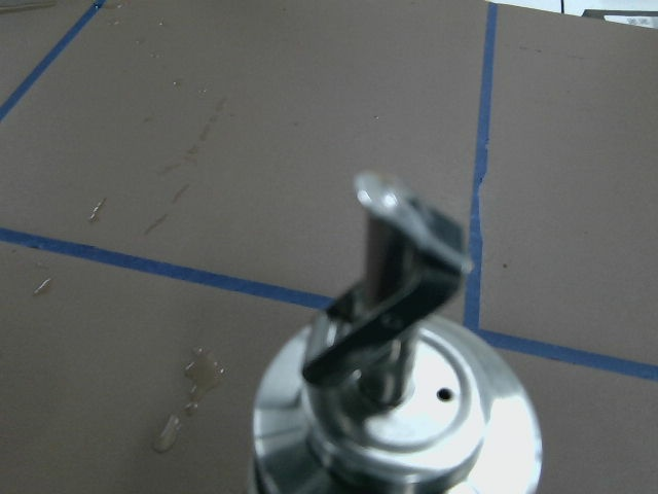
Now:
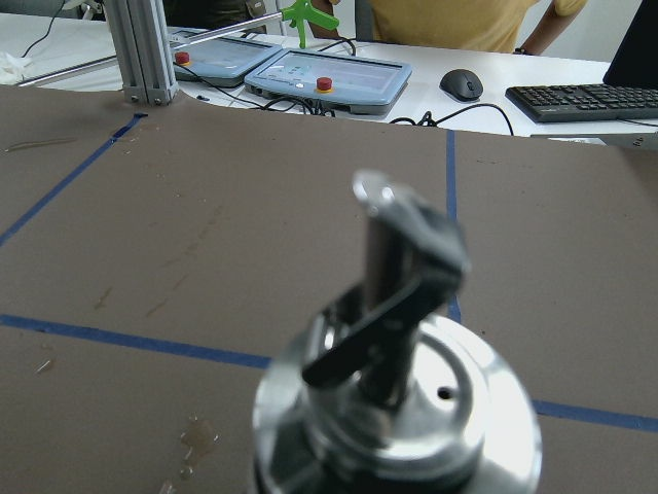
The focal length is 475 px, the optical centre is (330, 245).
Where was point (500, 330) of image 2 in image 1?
[523, 264]
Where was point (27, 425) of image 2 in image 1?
[29, 352]
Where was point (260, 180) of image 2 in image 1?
[267, 66]
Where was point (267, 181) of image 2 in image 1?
[276, 68]
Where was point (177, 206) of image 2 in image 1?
[173, 97]
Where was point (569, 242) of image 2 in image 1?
[612, 159]
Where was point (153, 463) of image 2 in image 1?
[159, 396]
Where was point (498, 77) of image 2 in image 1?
out of view
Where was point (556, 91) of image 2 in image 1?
out of view
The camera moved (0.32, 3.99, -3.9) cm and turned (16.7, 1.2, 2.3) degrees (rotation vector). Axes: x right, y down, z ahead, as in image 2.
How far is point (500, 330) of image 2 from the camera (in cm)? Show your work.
Match in image 1: (523, 264)
Lens distortion: small
Without the rotation = (523, 264) rotated by (-16.7, -1.2, -2.3) degrees = (525, 399)
Shift in y = 399 - 330 = 69 px
Pixels from centre = 399 - 245 = 154 px
Depth = (focal length * move down - pixels from centre * move ahead) / shift = (475 * 3.99 - 154 * (-3.9)) / 69 = (1895.25 - (-600.6)) / 69 = 2495.85 / 69 = 36.2 cm
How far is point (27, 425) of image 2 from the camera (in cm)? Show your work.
Match in image 1: (29, 352)
Lens distortion: small
Without the rotation = (29, 352) rotated by (-16.7, -1.2, -2.3) degrees = (-16, 530)
Shift in y = 530 - 425 = 105 px
Pixels from centre = 530 - 245 = 285 px
Depth = (focal length * move down - pixels from centre * move ahead) / shift = (475 * 3.99 - 285 * (-3.9)) / 105 = (1895.25 - (-1111.5)) / 105 = 3006.75 / 105 = 28.6 cm
